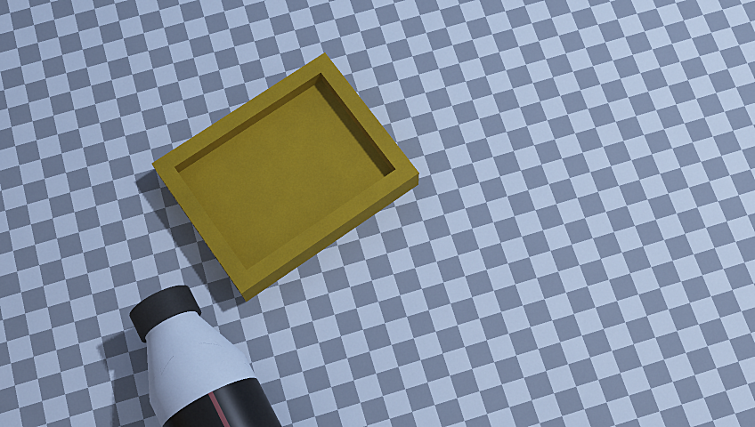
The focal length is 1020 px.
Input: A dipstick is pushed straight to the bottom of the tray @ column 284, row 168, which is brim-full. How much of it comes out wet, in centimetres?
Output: roughly 0.9 cm
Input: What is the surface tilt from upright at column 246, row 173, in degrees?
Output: roughly 90°
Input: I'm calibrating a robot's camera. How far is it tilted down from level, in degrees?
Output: roughly 71°
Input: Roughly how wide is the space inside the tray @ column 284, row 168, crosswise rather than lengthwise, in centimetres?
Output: roughly 6.5 cm
